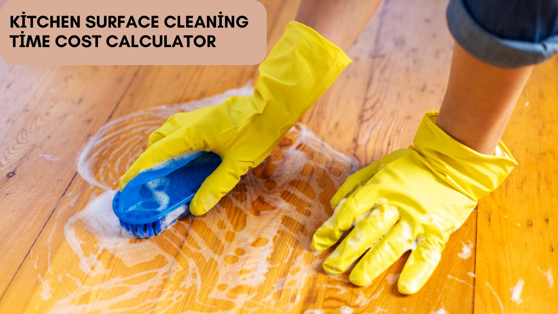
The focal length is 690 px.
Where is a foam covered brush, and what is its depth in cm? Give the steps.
Position in the image: (162, 192)
Edge pixels: (121, 224), (215, 153)
Apparent size = √((215 - 121)² + (224 - 153)²) = 118 px
True size ≈ 12.9 cm
Distance = focal length · true size / apparent size = 690 · 12.9 / 118 = 75.4 cm
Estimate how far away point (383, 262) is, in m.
0.709
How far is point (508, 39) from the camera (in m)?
0.622
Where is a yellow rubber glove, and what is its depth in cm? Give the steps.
Position in the image: (250, 114)
Edge pixels: (121, 189), (337, 47)
Apparent size = √((337 - 121)² + (189 - 47)²) = 258 px
True size ≈ 29.3 cm
Distance = focal length · true size / apparent size = 690 · 29.3 / 258 = 78.4 cm
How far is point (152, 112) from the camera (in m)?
0.891
